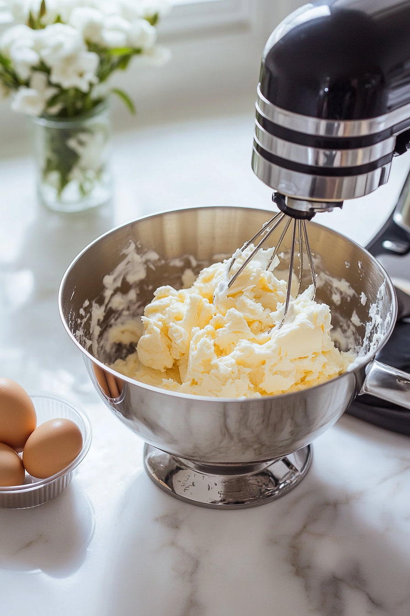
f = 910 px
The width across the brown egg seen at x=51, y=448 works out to 3.7 centimeters.
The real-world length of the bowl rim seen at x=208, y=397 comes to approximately 23.4 centimeters.
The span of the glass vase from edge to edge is 7.9 centimeters.
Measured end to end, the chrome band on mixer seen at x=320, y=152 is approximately 8.5 centimeters.
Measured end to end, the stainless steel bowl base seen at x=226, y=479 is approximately 12.1 centimeters.
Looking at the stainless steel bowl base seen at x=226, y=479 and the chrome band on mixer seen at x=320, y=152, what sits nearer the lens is the chrome band on mixer.
